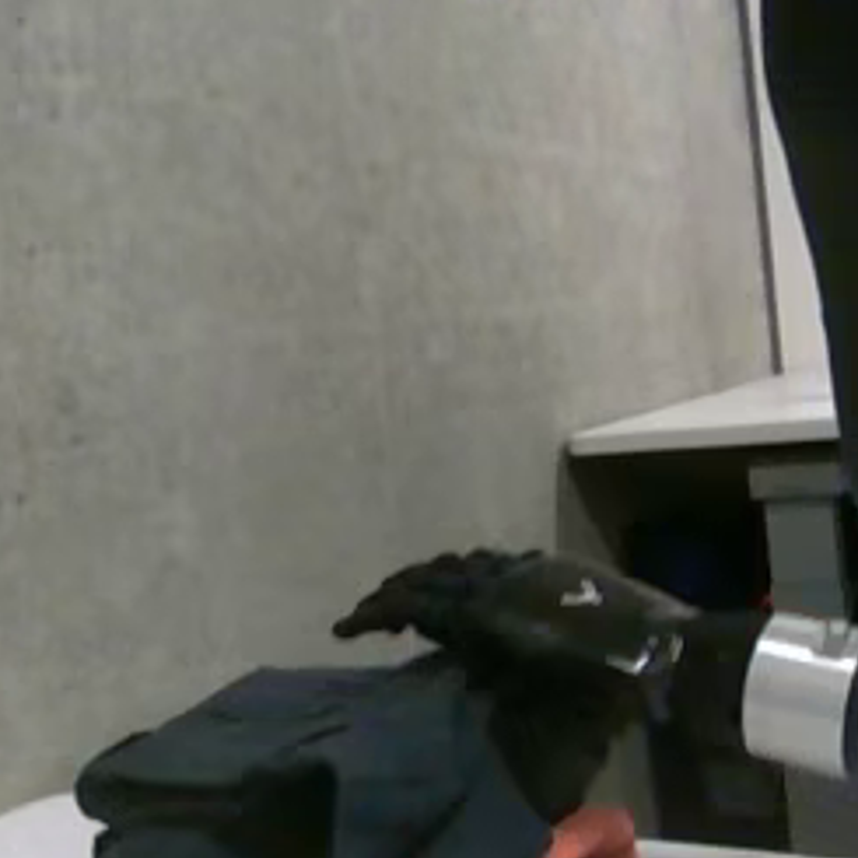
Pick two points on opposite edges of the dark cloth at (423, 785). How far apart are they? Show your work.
Actual size ≈ 24.3 cm
Edges: (97, 847), (603, 752)
Apparent size = √((603 - 97)² + (847 - 752)²) = 515 px
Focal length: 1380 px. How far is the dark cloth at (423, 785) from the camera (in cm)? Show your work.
Distance = focal length · actual size / apparent size = 1380 · 24.3 / 515 = 65.1 cm
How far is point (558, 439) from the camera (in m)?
1.775
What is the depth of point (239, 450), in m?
1.190
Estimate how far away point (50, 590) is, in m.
0.992
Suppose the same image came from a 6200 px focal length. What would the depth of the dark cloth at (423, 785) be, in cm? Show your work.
Distance = focal length · actual size / apparent size = 6200 · 24.3 / 515 = 292.5 cm
